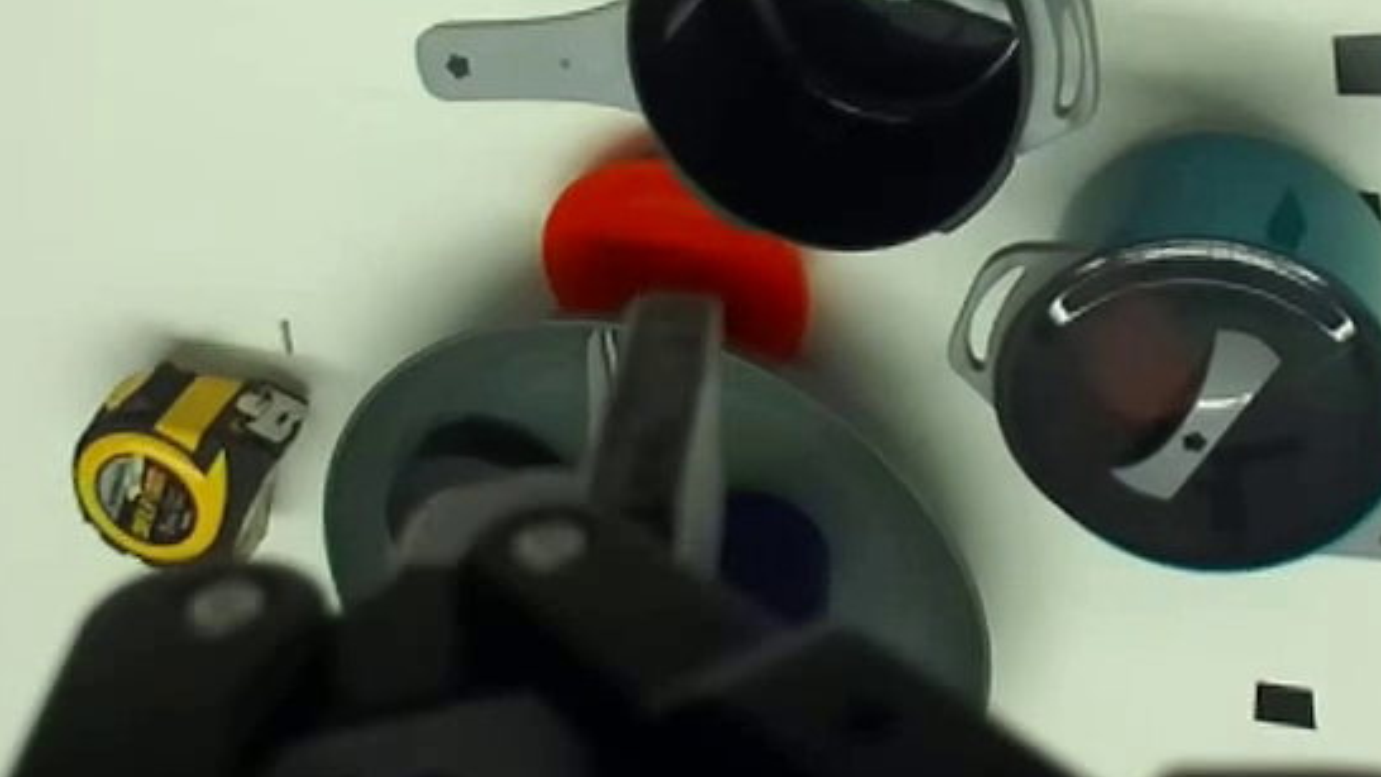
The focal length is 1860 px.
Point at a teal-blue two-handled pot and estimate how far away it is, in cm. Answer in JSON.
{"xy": [1174, 337], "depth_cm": 50.8}
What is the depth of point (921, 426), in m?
0.65
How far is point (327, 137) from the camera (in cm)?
65.7
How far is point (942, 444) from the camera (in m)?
0.65
